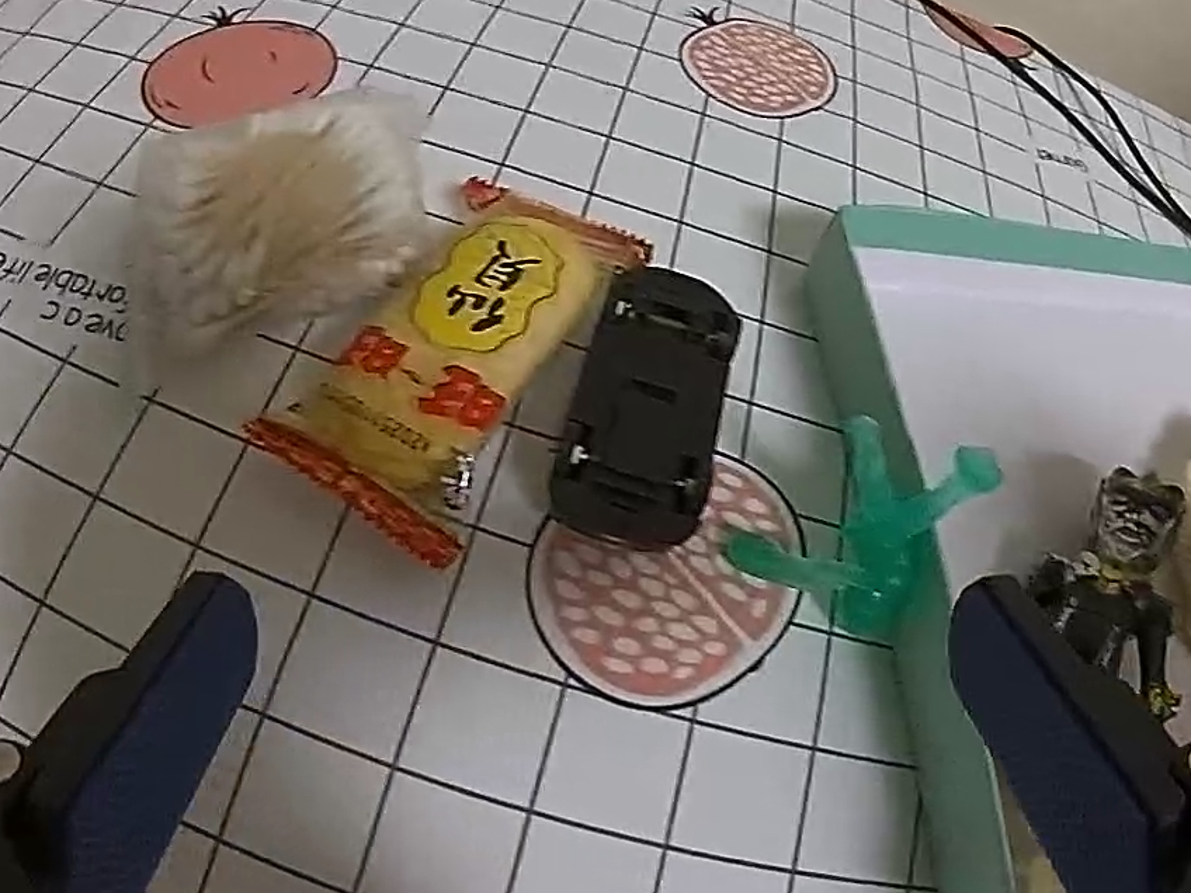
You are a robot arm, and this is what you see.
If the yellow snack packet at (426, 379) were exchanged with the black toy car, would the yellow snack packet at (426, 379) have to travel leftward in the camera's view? no
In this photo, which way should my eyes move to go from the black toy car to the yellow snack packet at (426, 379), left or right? left
